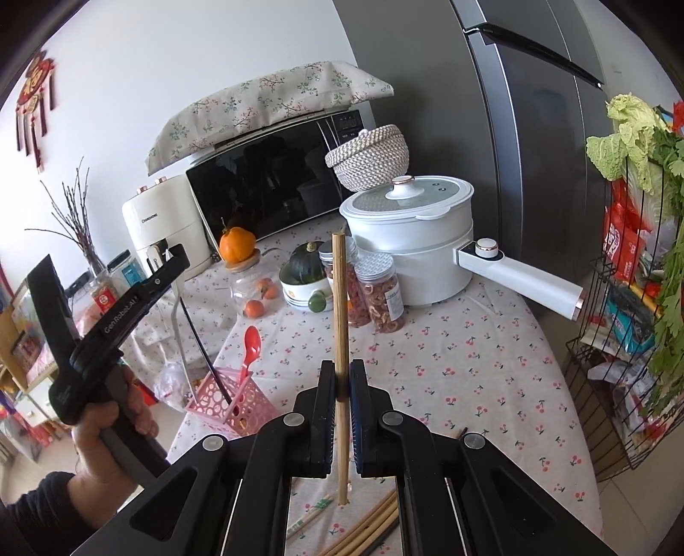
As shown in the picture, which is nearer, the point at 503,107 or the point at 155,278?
the point at 155,278

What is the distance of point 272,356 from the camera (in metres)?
0.451

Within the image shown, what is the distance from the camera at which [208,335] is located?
70.4 centimetres

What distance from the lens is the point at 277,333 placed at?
1.633 feet

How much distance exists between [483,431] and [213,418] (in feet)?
1.005

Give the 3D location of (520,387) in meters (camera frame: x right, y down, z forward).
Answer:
(0.225, 0.111, 0.270)

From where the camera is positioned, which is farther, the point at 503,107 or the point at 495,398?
the point at 503,107

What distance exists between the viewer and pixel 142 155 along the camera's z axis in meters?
0.611

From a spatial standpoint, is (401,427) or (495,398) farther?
(495,398)

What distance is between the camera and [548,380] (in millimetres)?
255

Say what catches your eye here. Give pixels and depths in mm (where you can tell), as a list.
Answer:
- pink basket [227, 401]
- red spoon [252, 342]: 274 mm
- single wooden chopstick [340, 308]: 130 mm
- cherry-print tablecloth [448, 342]: 371 mm

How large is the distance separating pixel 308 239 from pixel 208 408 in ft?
1.694

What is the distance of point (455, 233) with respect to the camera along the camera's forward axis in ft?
1.183

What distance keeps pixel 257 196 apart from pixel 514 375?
24.47 inches

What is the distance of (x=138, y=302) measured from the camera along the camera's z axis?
0.489 feet

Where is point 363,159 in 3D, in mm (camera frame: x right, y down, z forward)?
(35, -256, 428)

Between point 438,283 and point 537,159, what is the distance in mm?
378

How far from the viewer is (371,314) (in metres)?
0.419
